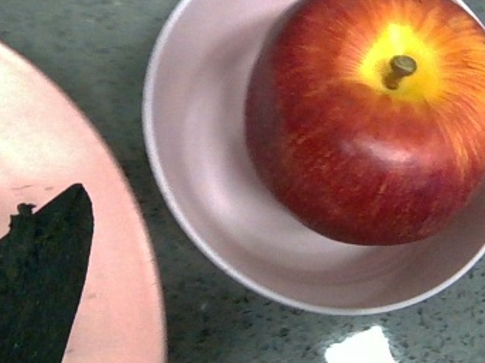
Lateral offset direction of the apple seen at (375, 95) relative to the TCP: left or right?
Should be right.
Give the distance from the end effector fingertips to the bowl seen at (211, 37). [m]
0.103 meters from the fingertips.
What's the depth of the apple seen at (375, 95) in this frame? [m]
Looks like 0.146 meters.
